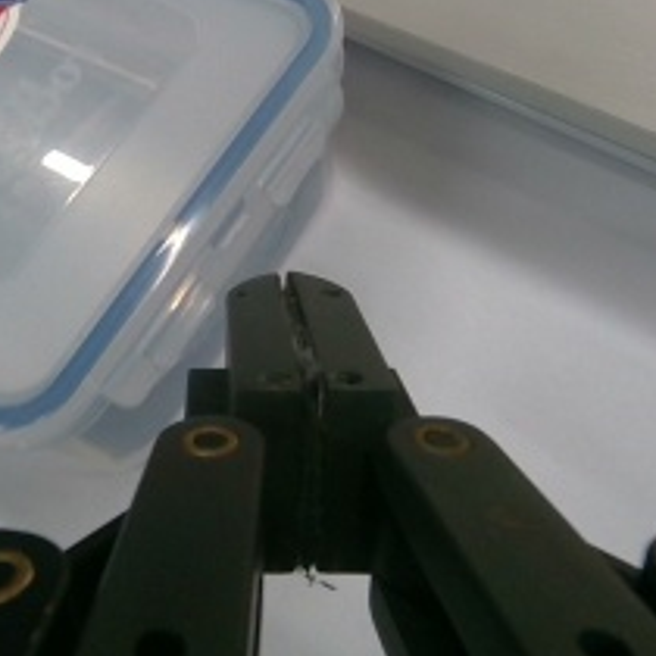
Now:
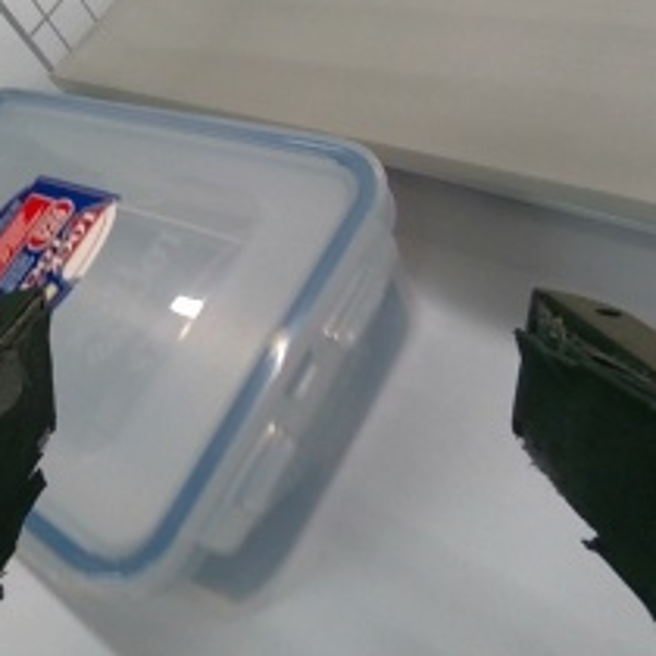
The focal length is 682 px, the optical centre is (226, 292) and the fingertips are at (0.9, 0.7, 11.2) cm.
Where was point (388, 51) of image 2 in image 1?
out of view
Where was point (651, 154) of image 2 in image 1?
[583, 53]
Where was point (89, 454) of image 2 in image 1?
out of view
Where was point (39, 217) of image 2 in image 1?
out of view
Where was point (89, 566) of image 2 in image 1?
out of view
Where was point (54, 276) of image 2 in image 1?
out of view
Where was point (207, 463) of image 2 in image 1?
[117, 312]
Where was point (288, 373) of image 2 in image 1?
[217, 221]
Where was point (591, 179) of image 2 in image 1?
[522, 68]
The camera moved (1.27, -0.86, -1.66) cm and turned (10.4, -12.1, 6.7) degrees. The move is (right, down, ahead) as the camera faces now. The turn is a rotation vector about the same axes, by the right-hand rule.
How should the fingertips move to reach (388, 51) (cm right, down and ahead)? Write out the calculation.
In image 1: out of view, so can't triangulate
Depth by eye ≈ 26.6 cm
Right of the camera = (x - centre x) · depth / focal length = (388 - 226) · 26.6 / 682 = 6.3 cm
Down from the camera = (y - centre y) · depth / focal length = (51 - 292) · 26.6 / 682 = -9.4 cm
Offset = (right, down, depth) - fingertips = (6.3, -9.4, 26.6) - (0.9, 0.7, 11.2) = (5.4, -10.1, 15.4) cm
Between the fingers? no
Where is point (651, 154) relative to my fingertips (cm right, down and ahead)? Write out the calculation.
In image 1: (583, 53)
Lens distortion: small
Corrected for the turn = (583, 53) rotated by (-10.4, 12.1, -6.7) degrees = (737, 111)
Disparity in x = 737 - 651 = 86 px
Pixels from centre = 737 - 226 = 511 px
Depth = (focal length · move right - pixels from centre · move ahead) / disparity = (682 · 1.27 - 511 · (-1.66)) / 86 = (866.14 - (-848.26)) / 86 = 1714.4 / 86 = 19.9 cm
Right of the camera = (x - centre x) · depth / focal length = (651 - 226) · 19.9 / 682 = 12.4 cm
Down from the camera = (y - centre y) · depth / focal length = (154 - 292) · 19.9 / 682 = -4.0 cm
Offset = (right, down, depth) - fingertips = (12.4, -4.0, 19.9) - (0.9, 0.7, 11.2) = (11.5, -4.7, 8.7) cm
Between the fingers? no
